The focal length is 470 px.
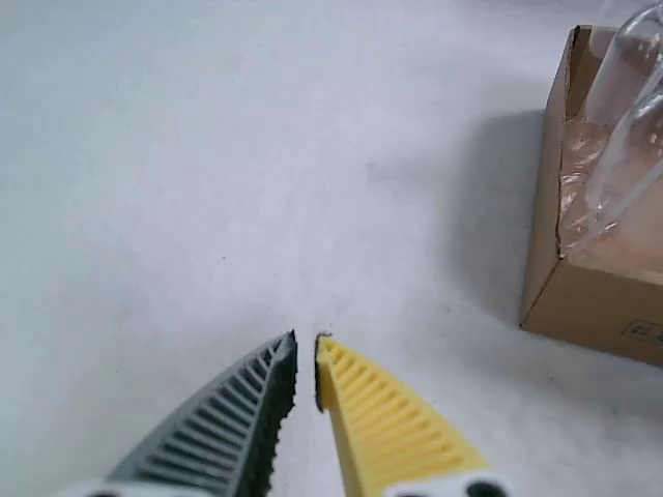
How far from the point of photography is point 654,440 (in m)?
0.165

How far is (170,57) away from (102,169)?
0.097m

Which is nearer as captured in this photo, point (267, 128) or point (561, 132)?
point (561, 132)

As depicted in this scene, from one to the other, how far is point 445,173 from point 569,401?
11.8cm

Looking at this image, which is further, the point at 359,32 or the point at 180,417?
the point at 359,32

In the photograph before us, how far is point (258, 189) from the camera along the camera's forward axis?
0.235m

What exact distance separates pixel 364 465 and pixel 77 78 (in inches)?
11.81

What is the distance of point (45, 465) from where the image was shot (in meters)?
0.166

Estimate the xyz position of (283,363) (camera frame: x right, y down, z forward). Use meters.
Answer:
(-0.012, 0.028, 0.113)

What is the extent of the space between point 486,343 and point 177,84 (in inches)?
9.00

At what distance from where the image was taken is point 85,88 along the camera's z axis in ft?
0.930

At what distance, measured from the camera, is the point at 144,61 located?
29.7 centimetres

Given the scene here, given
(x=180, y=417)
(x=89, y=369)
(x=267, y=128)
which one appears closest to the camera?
(x=180, y=417)

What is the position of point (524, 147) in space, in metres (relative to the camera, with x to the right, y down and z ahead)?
(0.100, -0.053, 0.245)

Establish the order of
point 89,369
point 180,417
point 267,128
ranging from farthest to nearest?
point 267,128 > point 89,369 > point 180,417

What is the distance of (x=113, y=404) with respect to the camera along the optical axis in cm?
17.8

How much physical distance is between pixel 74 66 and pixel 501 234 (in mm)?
277

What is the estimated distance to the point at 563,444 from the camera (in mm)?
165

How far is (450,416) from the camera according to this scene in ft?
0.562

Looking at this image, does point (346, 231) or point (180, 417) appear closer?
point (180, 417)

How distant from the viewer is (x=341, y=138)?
25.4 cm

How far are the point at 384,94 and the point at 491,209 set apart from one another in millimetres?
98

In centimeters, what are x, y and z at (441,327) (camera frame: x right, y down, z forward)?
(4.4, 3.2, 19.1)
